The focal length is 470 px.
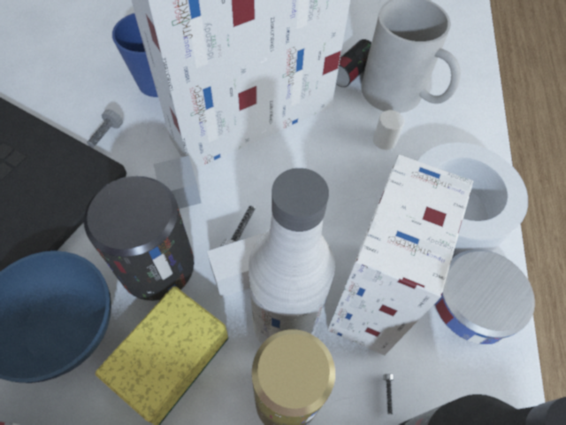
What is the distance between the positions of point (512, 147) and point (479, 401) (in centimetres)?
130.9

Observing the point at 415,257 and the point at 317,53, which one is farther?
the point at 317,53

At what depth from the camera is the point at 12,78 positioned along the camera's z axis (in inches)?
23.10

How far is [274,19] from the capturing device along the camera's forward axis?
0.417 meters

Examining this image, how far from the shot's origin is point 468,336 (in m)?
0.427

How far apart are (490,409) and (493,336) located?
0.576 ft

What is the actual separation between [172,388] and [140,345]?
0.148 feet

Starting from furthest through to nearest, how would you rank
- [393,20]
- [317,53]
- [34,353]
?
[393,20]
[317,53]
[34,353]

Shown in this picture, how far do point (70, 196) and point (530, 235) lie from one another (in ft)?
3.848

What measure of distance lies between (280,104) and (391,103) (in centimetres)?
14.1

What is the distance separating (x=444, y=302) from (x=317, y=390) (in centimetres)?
19.3

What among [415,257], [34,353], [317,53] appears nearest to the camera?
[415,257]

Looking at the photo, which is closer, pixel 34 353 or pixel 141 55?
pixel 34 353

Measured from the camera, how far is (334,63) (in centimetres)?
51.4

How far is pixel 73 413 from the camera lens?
39.9cm

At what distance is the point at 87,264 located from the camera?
16.54 inches

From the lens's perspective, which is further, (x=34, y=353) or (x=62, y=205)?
(x=62, y=205)

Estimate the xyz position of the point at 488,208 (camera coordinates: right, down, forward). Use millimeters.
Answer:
(223, -4, 508)

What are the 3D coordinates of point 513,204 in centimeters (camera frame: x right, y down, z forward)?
(22.7, -0.7, 46.0)

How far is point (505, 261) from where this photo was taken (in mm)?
444

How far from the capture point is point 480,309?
0.419 m

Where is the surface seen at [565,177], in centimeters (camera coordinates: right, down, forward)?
(81.8, -10.1, 135.5)

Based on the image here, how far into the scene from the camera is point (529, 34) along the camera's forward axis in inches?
65.41
